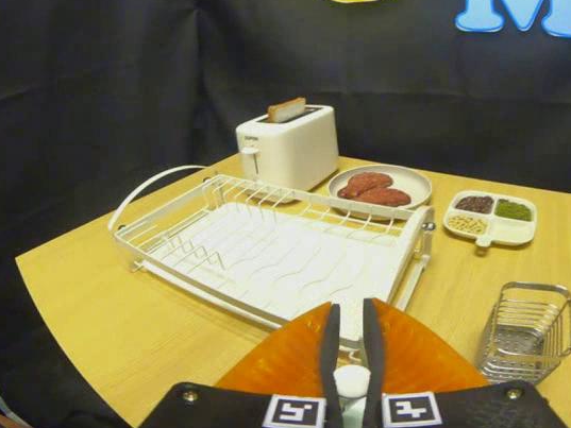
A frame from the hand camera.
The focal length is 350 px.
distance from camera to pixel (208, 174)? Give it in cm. That's 88.5 centimeters.
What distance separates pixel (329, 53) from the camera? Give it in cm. I'd estimate 81.3 centimeters.
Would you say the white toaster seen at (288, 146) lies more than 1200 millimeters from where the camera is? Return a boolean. false
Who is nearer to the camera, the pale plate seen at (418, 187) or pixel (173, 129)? The pale plate seen at (418, 187) sits closer.
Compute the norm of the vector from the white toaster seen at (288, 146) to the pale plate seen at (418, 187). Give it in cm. The distance is about 27.2 centimeters.
